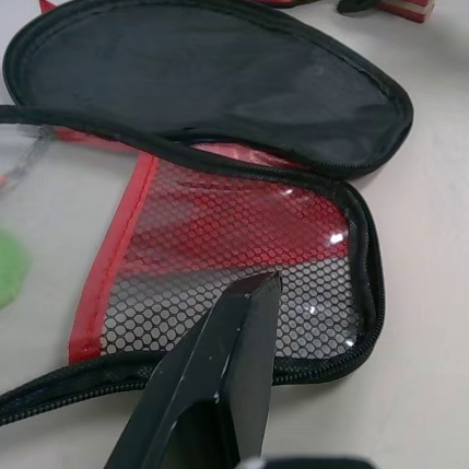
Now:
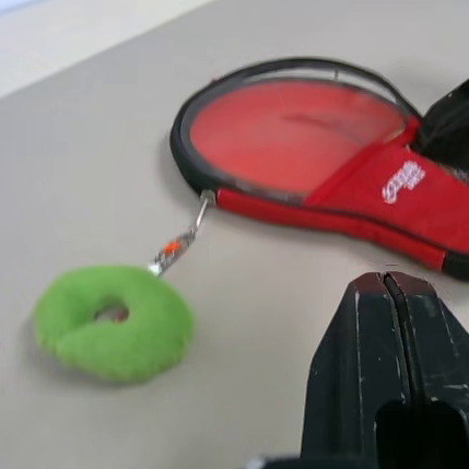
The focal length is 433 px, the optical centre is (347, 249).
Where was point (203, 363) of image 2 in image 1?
[40, 295]
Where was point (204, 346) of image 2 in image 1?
[40, 278]
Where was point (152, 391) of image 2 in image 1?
out of view
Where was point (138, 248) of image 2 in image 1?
out of view
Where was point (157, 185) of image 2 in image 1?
out of view
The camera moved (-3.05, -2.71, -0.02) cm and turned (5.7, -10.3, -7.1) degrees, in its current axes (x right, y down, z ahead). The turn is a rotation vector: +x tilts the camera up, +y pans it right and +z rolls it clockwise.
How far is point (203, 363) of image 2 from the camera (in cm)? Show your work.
Match in image 1: (40, 295)
Lens distortion: too large to triangulate
Estimated depth ≈ 19.0 cm
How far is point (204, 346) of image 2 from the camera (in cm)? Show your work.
Match in image 1: (40, 278)
Lens distortion: too large to triangulate
Estimated depth ≈ 19.6 cm
